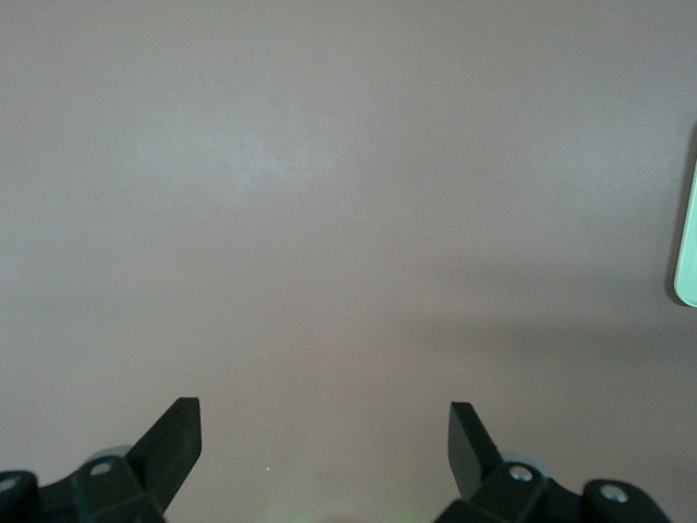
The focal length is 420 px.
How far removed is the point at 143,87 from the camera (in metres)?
0.60

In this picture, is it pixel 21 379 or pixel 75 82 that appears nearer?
pixel 75 82

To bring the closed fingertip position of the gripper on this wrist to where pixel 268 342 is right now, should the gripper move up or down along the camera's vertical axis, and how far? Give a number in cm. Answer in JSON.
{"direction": "down", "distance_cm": 5.4}

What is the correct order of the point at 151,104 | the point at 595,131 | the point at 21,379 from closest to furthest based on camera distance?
the point at 595,131 → the point at 151,104 → the point at 21,379

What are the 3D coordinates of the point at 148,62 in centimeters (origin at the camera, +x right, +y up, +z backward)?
(-29.1, 29.1, -59.9)

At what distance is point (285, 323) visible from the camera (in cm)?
63.6

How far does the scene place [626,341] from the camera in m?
0.60

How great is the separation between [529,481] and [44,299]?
77.0 centimetres

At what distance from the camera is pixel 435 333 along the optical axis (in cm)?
62.1

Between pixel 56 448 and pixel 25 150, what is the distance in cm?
48.1

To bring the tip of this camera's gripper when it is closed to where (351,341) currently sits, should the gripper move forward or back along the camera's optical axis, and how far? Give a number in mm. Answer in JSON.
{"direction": "forward", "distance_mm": 468}

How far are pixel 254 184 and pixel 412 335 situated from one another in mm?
318

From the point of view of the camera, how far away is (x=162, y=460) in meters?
0.12

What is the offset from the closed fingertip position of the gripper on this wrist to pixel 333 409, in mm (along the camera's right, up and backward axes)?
(-18, -158, -485)

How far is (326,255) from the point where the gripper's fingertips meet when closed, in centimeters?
46.0

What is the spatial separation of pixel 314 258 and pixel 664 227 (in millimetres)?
490

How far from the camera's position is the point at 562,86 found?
0.56 metres

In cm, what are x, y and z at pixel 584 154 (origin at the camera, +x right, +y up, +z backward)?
(31.7, 15.3, -57.2)

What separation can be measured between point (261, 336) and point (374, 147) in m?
0.32

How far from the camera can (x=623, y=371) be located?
0.61 meters

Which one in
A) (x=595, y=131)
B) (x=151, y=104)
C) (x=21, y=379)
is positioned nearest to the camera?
(x=595, y=131)

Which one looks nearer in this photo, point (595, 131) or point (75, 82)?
point (595, 131)

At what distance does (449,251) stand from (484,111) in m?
0.20

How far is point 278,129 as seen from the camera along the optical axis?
59.8 cm

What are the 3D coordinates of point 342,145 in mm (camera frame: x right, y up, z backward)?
(-13, 170, -594)

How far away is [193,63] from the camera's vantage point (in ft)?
1.95

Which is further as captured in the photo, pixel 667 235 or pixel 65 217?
pixel 65 217
